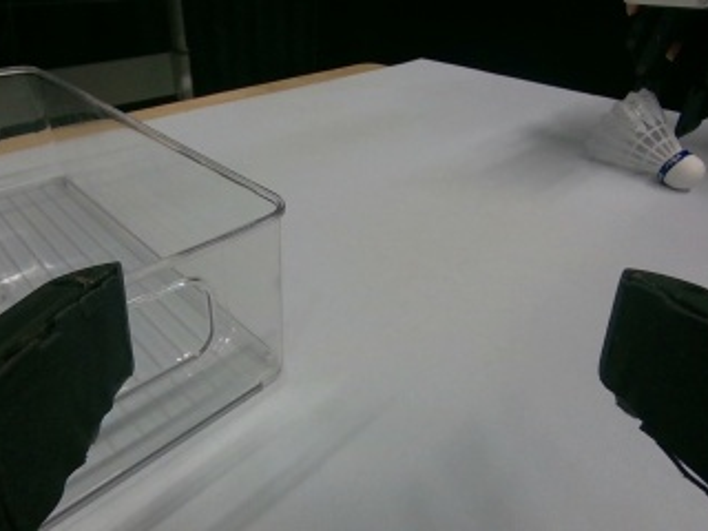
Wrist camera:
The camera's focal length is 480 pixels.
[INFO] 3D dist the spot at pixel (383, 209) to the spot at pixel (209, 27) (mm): 1935
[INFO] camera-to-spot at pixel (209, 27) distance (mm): 1910
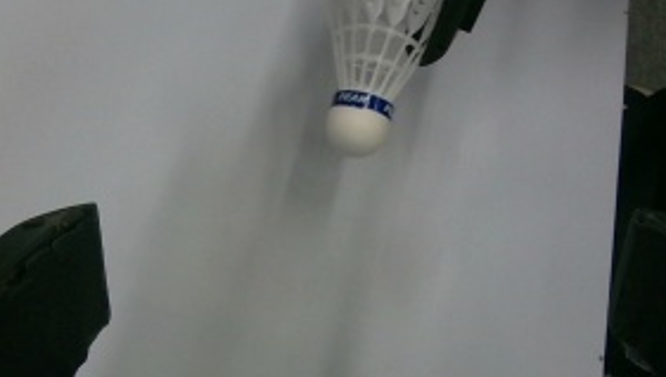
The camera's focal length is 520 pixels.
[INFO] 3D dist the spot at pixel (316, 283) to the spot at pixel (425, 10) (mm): 141
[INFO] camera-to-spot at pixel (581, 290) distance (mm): 258
